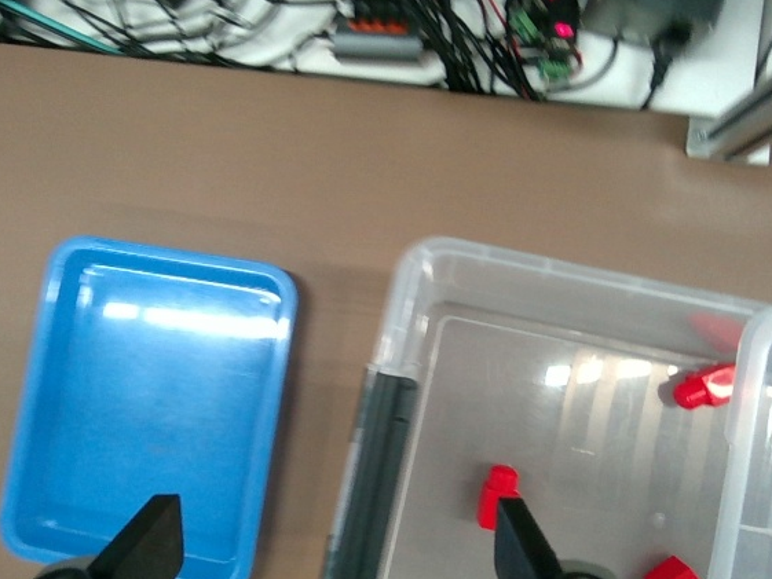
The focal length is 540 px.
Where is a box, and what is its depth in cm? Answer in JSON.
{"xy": [540, 365], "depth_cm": 52.4}
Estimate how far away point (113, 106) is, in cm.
57.6
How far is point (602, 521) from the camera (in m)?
0.51
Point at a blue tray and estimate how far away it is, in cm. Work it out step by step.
Pixel: (154, 381)
Opposite edges: (23, 392), (272, 437)
Size in pixels = √((272 - 23)² + (437 - 392)²) = 253 px
Physical size ≈ 26.1 cm
Depth = focal length × physical size / size in pixels = 540 × 26.1 / 253 = 55.7 cm
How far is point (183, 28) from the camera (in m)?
0.58
